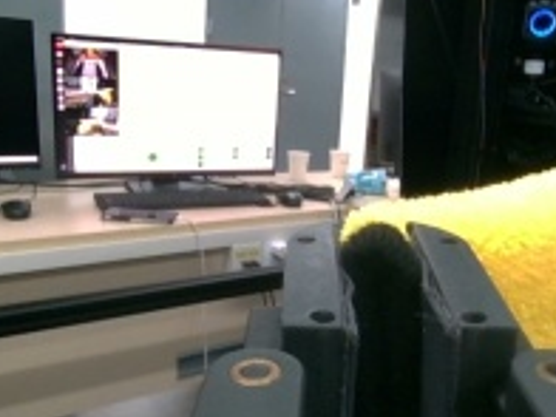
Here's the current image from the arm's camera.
depth reading for the spot at column 500, row 4 - 1.32 m
the spot at column 293, row 182 distance to camera - 1.98 m
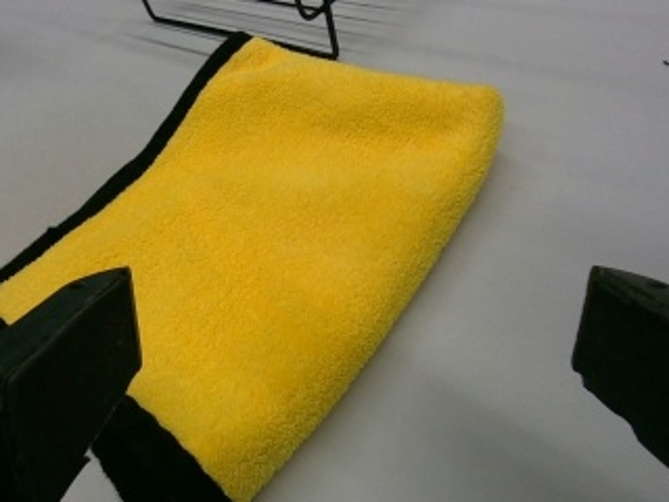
depth reading for the spot at column 151, row 26 - 0.37 m
the spot at column 594, row 61 distance to camera - 0.24 m
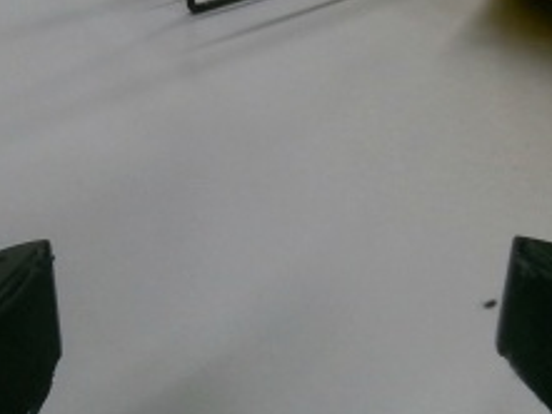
depth reading for the spot at column 333, row 305 - 0.17 m
the spot at column 246, row 228 distance to camera - 0.19 m
